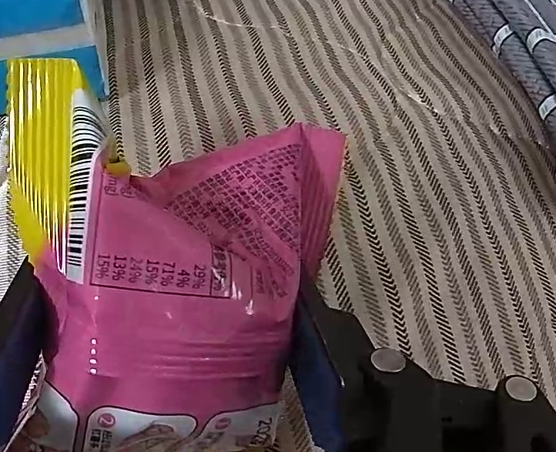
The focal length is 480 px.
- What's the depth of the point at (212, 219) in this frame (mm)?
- 104 mm from the camera.
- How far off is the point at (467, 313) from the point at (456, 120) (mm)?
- Roughly 82 mm.
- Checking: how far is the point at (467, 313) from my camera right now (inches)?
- 6.1 in.
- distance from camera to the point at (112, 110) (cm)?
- It's roughly 17.1 cm from the lens.
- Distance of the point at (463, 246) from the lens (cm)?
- 16.6 cm, roughly.
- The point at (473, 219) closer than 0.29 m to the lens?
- yes
